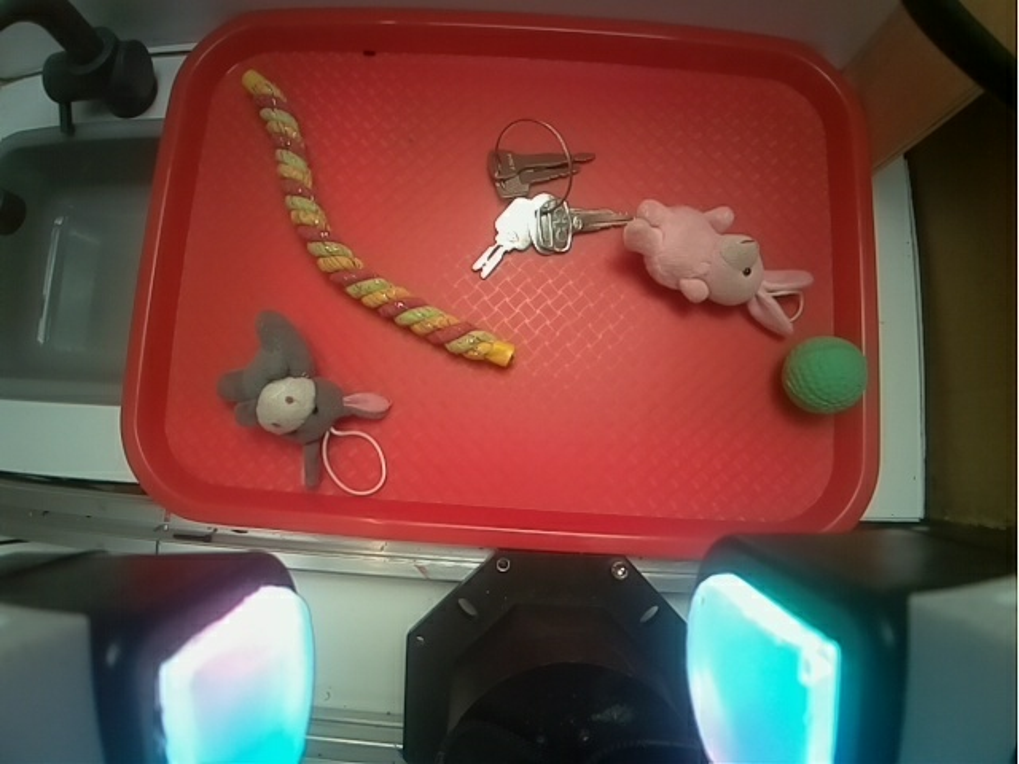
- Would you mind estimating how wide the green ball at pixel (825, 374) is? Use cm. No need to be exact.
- 4 centimeters
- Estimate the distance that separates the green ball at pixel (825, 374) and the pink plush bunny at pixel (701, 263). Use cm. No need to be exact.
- 9 centimeters
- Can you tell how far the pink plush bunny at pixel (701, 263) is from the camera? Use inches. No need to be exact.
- 11 inches
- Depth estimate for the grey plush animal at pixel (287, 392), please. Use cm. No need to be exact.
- 26 centimeters
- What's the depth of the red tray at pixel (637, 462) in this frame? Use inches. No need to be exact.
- 11 inches
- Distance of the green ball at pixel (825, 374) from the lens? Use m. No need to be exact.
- 0.26 meters
